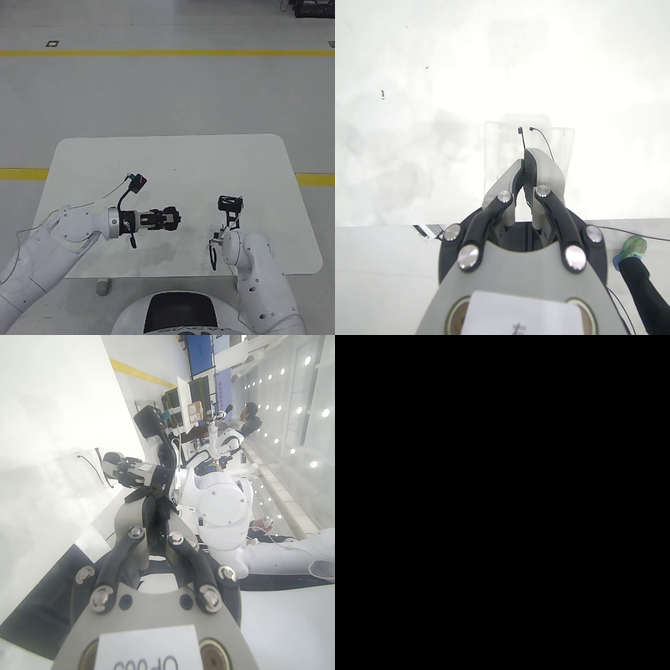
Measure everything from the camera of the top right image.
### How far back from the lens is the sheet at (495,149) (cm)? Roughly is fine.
20 cm

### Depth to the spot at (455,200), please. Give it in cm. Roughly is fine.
25 cm

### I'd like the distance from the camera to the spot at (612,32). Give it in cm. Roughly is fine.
12 cm

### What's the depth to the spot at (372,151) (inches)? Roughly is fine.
10 in

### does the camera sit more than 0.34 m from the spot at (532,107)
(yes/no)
no

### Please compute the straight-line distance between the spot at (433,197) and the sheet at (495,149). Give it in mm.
140 mm

